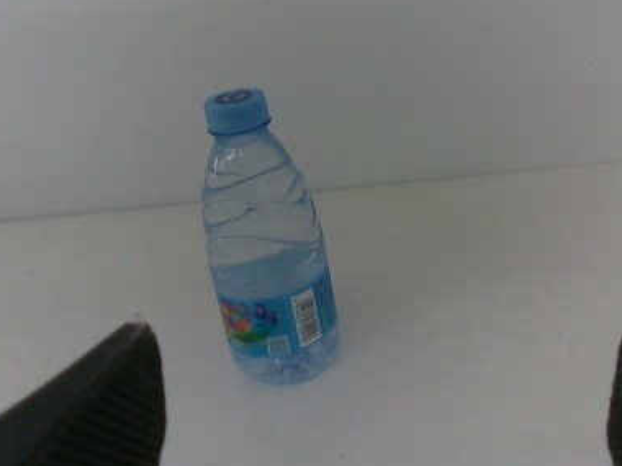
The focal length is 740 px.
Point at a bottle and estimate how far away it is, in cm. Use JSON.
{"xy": [267, 252], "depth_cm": 38.4}
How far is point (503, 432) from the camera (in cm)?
36.7
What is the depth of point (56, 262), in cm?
58.7
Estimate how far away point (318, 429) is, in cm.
38.3
